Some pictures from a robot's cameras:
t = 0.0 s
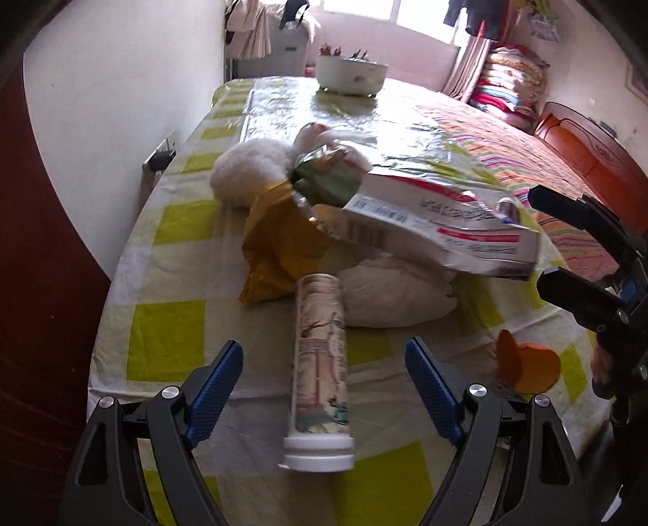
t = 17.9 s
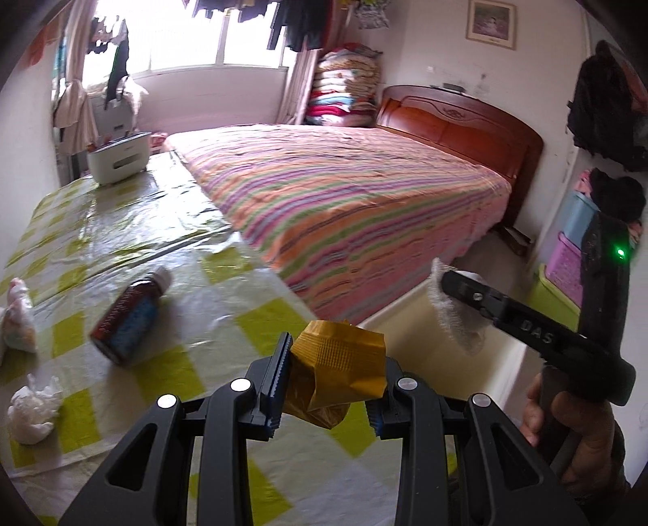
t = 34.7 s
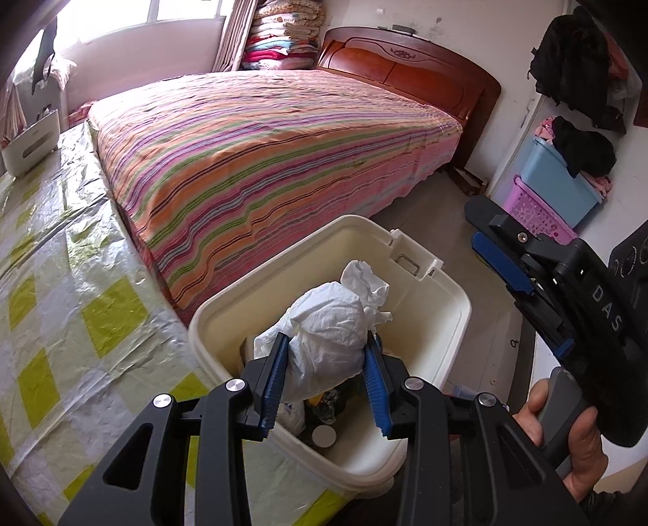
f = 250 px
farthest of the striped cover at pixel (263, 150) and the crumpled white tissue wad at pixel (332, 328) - the striped cover
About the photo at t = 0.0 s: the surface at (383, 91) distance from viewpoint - 0.707 metres
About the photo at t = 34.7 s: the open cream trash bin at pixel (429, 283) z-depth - 0.245 metres
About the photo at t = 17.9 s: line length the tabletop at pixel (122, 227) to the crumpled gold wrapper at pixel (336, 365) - 0.445 metres
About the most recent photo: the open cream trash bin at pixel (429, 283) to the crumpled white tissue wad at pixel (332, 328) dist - 0.176 metres
